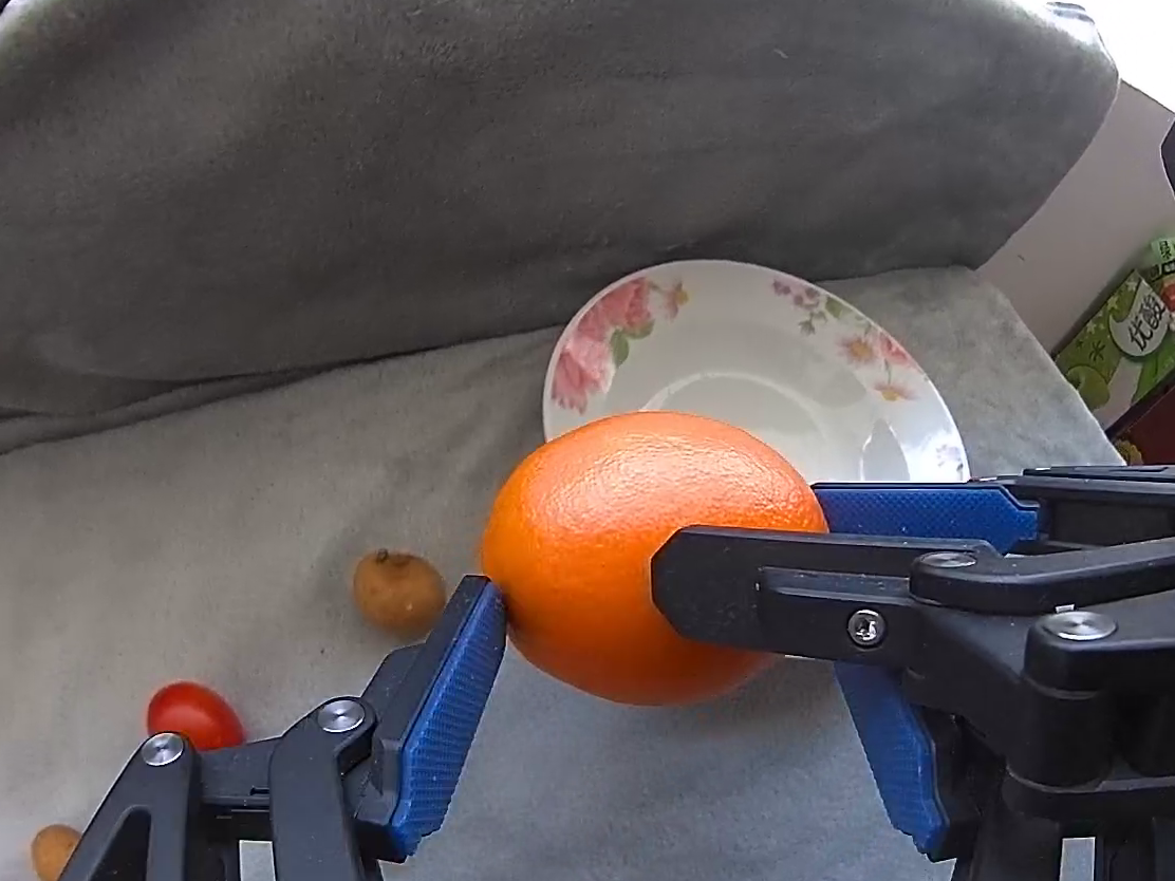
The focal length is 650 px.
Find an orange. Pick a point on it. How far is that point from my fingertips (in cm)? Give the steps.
Where the fingertips would meet: at (665, 586), depth ~ 13.1 cm
Orange: at (582, 514), depth ~ 11.6 cm
Forward = object depth - fingertip depth = 11.6 - 13.1 = -1.5 cm
Right of the fingertips ~ -1.5 cm
Down from the fingertips ~ -1.7 cm
Total distance = sqrt(forward**2 + right**2 + down**2) = sqrt((-1.5)**2 + (-1.5)**2 + (-1.7)**2) = 2.7 cm
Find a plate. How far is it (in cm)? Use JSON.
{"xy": [752, 348], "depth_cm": 29.7}
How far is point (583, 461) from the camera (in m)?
0.12
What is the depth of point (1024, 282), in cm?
52.9
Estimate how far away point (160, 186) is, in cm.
13.2
